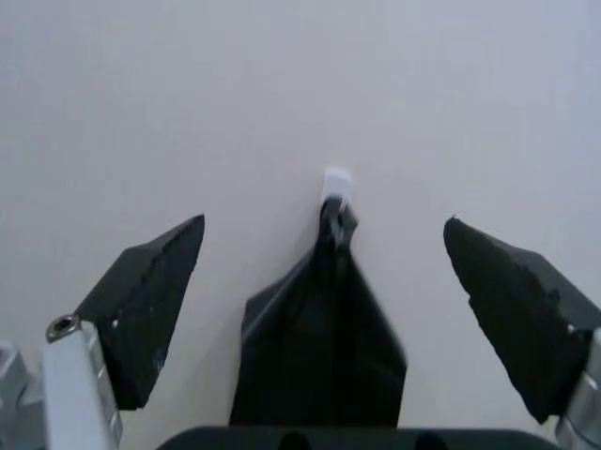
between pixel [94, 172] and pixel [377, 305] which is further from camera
Pixel [377, 305]
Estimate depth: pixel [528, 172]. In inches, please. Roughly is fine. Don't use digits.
Twenty-five inches
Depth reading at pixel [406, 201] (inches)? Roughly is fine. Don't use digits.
Twenty-one inches
